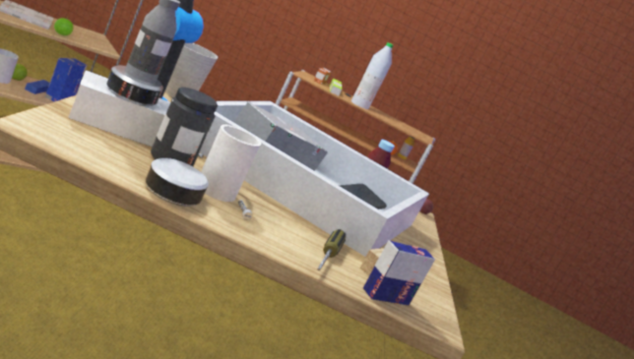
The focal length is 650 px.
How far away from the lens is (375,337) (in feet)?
8.68

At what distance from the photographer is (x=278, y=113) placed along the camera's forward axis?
4.616 ft

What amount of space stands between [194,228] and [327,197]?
258 mm

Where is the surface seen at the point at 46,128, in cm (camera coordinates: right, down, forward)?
(-39.3, -7.4, 95.7)

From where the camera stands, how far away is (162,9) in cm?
102.0

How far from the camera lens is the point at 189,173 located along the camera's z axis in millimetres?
947

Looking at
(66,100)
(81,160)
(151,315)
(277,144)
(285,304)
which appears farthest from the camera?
(285,304)

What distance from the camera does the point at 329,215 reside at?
3.532 feet

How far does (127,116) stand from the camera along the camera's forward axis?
1048mm

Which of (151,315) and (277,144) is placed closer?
(277,144)

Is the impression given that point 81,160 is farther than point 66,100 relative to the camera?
No

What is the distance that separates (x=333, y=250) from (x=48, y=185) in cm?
193.1

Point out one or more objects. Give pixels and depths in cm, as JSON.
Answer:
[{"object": "bottle", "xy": [154, 41], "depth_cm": 102.5}, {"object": "box", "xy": [281, 136], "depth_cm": 119.6}, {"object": "mug", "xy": [229, 162], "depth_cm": 98.1}]

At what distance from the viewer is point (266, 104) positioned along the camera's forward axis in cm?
138.4

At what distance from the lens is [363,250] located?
1060 millimetres

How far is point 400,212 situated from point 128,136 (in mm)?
469

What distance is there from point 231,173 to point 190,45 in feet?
1.78

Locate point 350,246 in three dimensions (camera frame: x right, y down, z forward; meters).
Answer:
(0.056, 0.109, 1.068)
